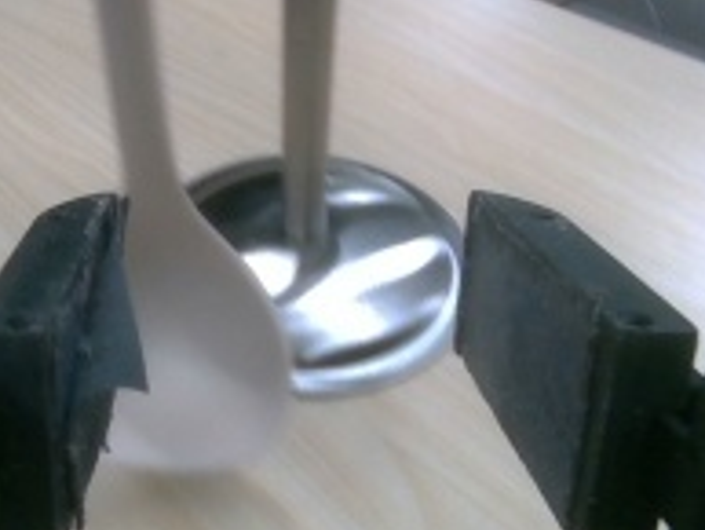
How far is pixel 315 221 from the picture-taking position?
34.6cm

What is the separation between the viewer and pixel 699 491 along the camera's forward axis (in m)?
0.076

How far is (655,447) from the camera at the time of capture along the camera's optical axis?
0.262 feet

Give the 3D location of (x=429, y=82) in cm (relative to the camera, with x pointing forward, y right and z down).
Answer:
(46.7, 4.3, -10.7)

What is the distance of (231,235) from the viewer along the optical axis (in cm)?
35.7

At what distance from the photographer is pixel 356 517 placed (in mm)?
275

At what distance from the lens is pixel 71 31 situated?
1.569 feet

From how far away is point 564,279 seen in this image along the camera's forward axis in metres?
0.085

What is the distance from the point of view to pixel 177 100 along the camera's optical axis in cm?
43.4

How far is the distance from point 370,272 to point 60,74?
9.25 inches

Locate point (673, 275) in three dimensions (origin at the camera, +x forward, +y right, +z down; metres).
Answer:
(0.371, 0.136, 0.003)

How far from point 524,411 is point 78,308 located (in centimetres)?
5.0

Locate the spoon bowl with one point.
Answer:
(206, 352)

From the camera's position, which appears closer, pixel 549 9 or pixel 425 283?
pixel 425 283

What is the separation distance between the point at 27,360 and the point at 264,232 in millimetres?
293

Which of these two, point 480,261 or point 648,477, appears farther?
point 480,261

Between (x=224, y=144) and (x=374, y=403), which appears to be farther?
(x=224, y=144)

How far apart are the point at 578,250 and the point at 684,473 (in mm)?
24
